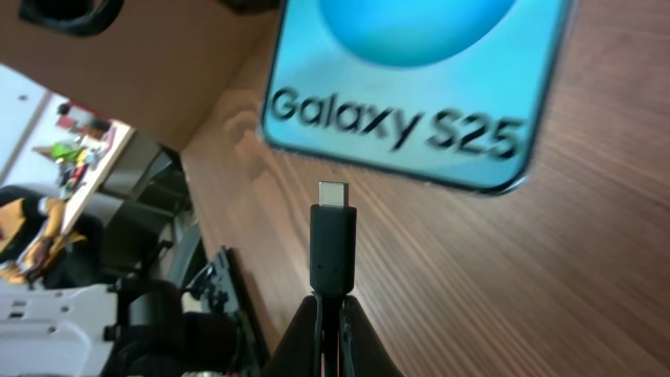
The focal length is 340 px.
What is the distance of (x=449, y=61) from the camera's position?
8.0 cm

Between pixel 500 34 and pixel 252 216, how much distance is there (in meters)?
0.470

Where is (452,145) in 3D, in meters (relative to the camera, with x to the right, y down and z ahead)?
(0.028, -0.010, 0.079)

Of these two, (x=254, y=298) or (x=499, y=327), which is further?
(x=254, y=298)

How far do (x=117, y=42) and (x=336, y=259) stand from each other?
29.02 inches

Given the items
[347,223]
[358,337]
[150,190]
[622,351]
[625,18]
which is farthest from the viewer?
[150,190]

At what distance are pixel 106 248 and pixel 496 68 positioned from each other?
2582 mm

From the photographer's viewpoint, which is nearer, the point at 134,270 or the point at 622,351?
the point at 622,351

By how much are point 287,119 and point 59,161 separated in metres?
2.362

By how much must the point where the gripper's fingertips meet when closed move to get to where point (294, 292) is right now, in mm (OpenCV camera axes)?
(-43, 89, 305)

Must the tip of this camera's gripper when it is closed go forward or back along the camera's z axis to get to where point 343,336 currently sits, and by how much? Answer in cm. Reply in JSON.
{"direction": "back", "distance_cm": 2.3}

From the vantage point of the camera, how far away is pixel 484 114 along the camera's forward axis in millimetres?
76

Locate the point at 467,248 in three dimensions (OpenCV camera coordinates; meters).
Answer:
(0.115, 0.052, 0.287)

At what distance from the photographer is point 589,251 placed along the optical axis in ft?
0.758

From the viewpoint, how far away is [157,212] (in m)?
2.309

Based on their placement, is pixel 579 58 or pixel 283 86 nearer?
pixel 283 86

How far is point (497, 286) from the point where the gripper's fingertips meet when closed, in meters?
0.214

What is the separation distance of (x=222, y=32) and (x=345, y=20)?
71.4cm

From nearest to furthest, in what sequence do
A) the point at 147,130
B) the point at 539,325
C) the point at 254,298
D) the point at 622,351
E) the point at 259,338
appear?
the point at 622,351 → the point at 539,325 → the point at 259,338 → the point at 254,298 → the point at 147,130

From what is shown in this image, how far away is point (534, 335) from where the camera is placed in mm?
234

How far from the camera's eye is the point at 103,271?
2008 mm

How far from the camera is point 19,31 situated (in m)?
0.568

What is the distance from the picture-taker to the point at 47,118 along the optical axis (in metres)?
1.847

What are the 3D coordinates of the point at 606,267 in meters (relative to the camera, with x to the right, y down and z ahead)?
(0.182, 0.053, 0.222)

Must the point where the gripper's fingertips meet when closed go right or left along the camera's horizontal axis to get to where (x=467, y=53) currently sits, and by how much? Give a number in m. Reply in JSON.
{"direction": "right", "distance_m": 0.032}

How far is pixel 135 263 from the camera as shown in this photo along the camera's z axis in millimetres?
2274

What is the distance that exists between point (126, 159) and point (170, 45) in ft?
4.980
